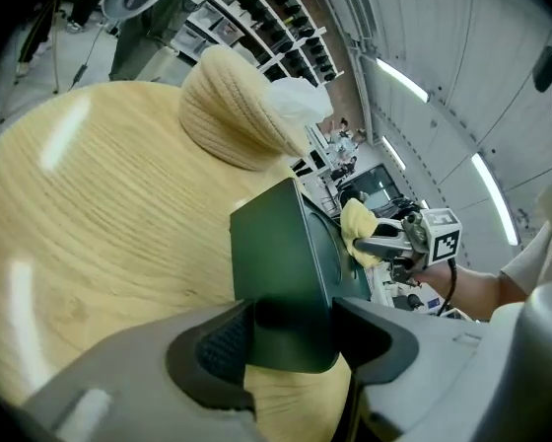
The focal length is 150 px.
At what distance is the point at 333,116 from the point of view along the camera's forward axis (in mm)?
3984

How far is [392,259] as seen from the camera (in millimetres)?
199

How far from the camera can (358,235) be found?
217 millimetres

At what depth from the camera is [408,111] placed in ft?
7.167

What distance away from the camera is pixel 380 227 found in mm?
237

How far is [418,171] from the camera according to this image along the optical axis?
287.3 cm

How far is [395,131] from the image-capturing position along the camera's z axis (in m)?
3.182

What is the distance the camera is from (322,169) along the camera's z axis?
2000 millimetres
